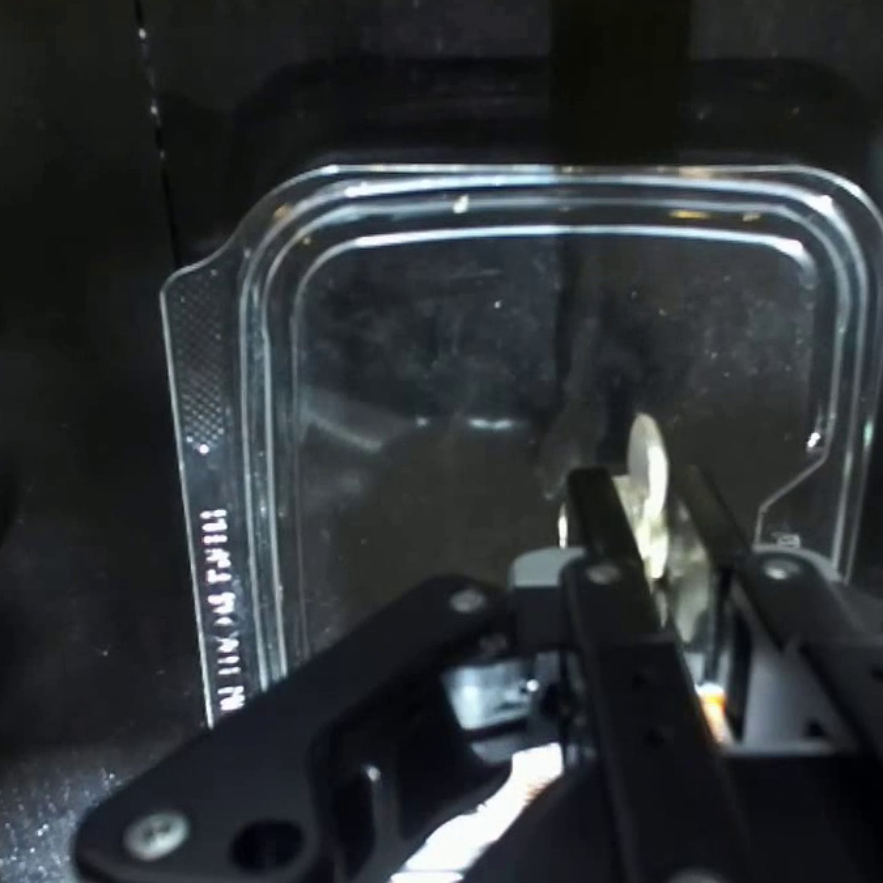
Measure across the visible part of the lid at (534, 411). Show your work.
Physical size ≈ 14.4 cm
Opposite edges: (179, 453), (879, 372)
Size in pixels = √((879 - 179)² + (453 - 372)²) = 705 px
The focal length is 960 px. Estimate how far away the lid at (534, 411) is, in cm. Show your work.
Distance from the camera = focal length · physical size / size in pixels = 960 · 14.4 / 705 = 19.6 cm
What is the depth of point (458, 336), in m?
0.189
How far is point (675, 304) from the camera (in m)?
0.190
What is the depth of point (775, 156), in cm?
18.2
